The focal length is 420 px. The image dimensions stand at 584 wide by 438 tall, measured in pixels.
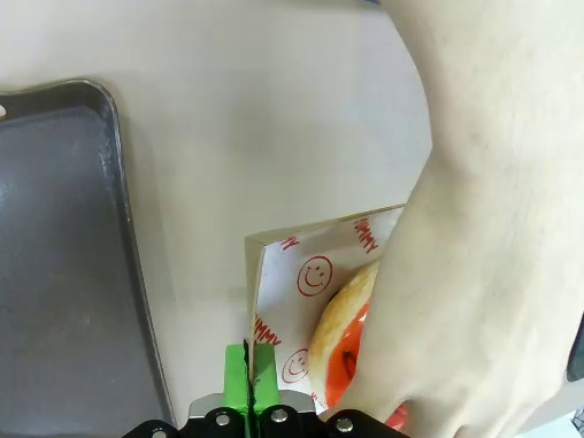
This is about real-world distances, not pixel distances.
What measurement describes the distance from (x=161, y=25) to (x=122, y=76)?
0.049 m

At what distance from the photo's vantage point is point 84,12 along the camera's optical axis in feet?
0.886

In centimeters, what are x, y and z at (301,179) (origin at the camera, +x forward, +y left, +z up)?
(33.6, -0.8, 3.2)

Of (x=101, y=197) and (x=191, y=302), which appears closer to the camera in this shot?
(x=101, y=197)

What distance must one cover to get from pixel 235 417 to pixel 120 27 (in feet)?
0.966

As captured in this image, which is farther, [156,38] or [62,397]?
[62,397]

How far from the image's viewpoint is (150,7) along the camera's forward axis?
0.915 ft

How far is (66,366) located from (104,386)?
0.142 ft

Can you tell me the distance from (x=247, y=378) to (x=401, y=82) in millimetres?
281

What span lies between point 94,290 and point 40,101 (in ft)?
0.544

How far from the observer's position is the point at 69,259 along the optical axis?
318mm

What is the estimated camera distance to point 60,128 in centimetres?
28.9

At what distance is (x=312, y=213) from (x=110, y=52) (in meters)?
0.209

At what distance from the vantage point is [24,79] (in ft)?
0.904

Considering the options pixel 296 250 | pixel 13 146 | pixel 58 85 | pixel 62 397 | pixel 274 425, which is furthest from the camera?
pixel 62 397

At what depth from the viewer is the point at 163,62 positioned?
0.961 feet

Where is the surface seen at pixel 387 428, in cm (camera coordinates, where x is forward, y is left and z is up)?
(9.7, -2.6, -5.4)

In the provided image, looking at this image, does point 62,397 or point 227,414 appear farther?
point 62,397

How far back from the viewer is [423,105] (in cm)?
33.3

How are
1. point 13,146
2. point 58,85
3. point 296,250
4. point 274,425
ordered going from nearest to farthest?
point 274,425 → point 296,250 → point 58,85 → point 13,146

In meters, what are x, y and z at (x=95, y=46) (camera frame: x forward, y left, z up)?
(0.280, 0.150, 0.136)

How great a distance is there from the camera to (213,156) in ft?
1.050

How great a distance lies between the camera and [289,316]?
14.7 centimetres
